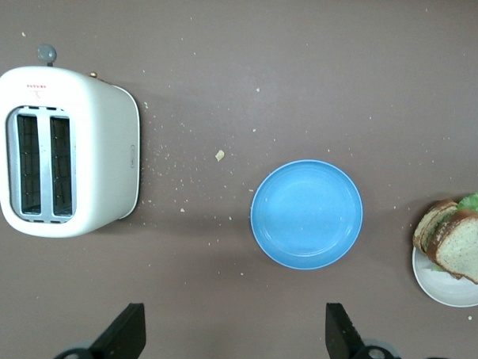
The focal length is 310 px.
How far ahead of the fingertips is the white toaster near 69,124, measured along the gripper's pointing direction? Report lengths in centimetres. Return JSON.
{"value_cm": 25.5}

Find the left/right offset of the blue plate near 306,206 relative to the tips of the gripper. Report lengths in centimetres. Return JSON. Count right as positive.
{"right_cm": 10.2}

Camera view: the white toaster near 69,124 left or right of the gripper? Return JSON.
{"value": "left"}

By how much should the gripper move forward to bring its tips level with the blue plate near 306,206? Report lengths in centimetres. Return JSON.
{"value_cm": 39.5}

